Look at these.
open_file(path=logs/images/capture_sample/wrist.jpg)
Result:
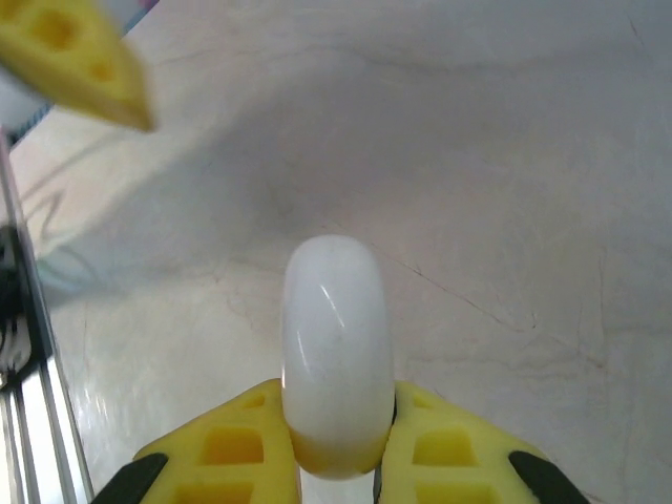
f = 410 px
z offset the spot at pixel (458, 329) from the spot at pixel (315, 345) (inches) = 5.9
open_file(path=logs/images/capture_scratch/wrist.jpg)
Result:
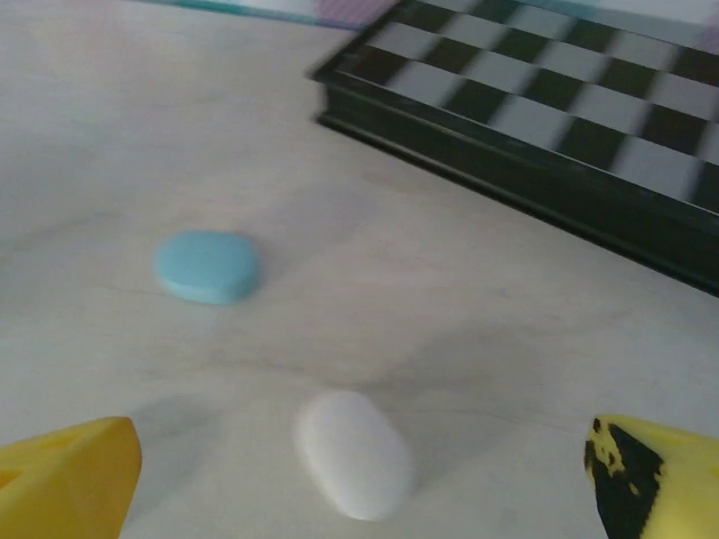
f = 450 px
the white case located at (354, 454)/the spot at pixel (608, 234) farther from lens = spot at pixel (608, 234)
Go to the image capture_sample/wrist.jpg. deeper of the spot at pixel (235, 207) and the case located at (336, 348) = spot at pixel (235, 207)
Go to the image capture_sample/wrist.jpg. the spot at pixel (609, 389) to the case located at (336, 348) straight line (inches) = 6.8
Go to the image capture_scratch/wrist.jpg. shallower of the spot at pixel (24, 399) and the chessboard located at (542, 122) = spot at pixel (24, 399)
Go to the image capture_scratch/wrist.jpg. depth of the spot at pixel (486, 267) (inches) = 11.1
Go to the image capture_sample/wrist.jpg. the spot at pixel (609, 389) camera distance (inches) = 7.1
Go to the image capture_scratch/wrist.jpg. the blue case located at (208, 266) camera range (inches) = 10.1
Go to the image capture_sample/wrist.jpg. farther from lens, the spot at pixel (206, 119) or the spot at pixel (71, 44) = spot at pixel (206, 119)
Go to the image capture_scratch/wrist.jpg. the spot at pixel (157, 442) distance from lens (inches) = 9.0
